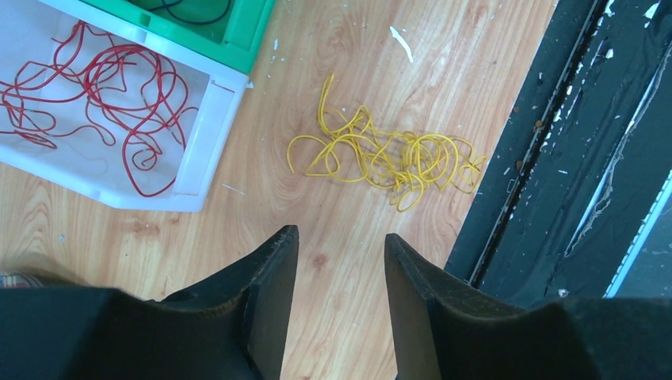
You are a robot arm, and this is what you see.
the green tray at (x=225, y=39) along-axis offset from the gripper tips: 0.16 m
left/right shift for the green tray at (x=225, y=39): 0.09 m to the left
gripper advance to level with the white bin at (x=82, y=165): 0.09 m
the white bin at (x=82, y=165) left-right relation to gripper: left
